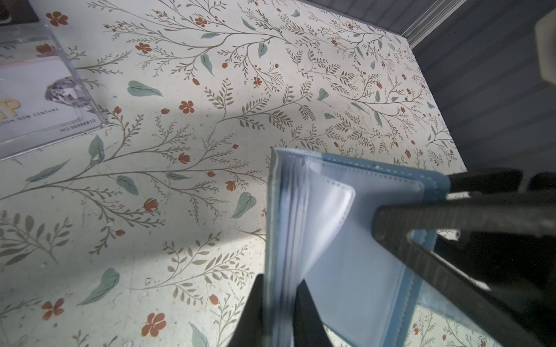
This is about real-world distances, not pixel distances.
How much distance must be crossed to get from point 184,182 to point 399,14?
676 millimetres

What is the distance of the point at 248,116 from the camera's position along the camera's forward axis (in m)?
0.259

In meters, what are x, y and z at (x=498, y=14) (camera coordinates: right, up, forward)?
(0.502, 0.341, 0.443)

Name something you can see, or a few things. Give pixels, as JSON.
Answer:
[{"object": "slate-blue leather folding card holder", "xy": [346, 255]}]

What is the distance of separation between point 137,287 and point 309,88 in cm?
32.4

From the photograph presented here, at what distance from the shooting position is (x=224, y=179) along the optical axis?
0.222 metres

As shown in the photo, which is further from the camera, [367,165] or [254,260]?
[254,260]

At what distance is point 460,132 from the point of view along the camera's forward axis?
51.9 centimetres

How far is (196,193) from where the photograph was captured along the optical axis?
0.671 feet

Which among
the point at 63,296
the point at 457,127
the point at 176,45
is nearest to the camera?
the point at 63,296

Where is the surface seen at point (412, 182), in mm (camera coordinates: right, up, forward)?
(64, -4, 93)

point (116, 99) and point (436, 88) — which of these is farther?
point (436, 88)

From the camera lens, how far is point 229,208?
0.214m

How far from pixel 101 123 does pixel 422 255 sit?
26.4 centimetres

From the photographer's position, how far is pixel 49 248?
0.149m

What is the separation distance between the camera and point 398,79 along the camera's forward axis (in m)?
0.464

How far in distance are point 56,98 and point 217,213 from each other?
15.6 cm

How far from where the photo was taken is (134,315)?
0.158 metres
